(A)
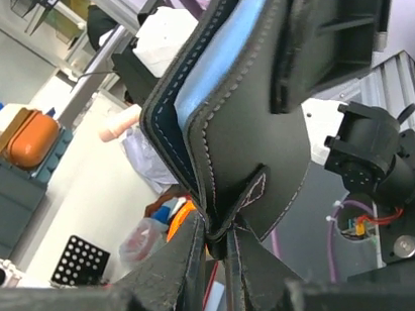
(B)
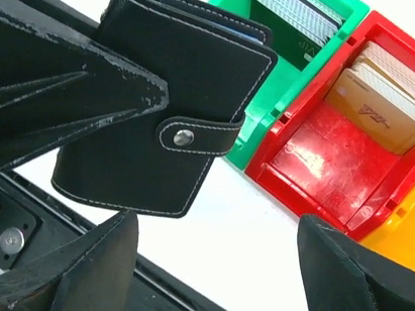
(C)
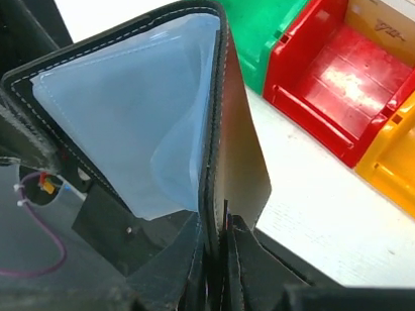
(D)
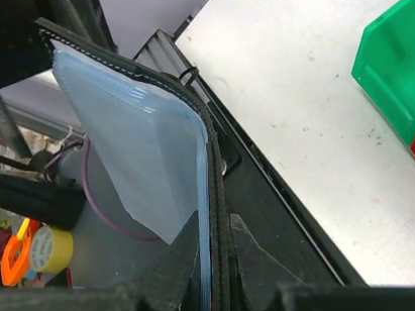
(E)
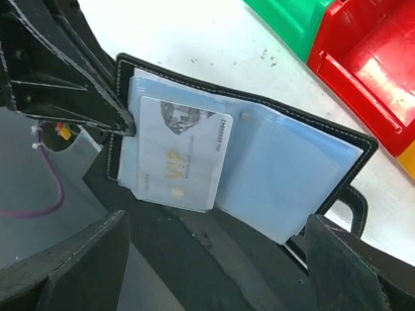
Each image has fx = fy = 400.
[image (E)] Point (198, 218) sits 45 cm from the camera.
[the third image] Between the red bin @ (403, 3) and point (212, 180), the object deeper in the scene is the red bin @ (403, 3).
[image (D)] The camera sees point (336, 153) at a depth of 48 cm.
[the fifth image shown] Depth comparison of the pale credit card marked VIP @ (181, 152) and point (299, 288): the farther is point (299, 288).
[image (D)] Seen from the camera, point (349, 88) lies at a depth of 50 cm.
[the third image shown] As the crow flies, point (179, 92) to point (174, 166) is 3 cm.
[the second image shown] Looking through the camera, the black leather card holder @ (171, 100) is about 18 cm away.
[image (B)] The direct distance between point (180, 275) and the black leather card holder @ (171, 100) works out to 28 cm.
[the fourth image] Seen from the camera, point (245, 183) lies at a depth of 56 cm.
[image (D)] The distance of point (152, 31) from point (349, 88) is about 47 cm.
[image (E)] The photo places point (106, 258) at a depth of 12 cm.
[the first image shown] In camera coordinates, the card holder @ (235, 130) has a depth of 12 cm.
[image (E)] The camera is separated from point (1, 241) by 62 cm.
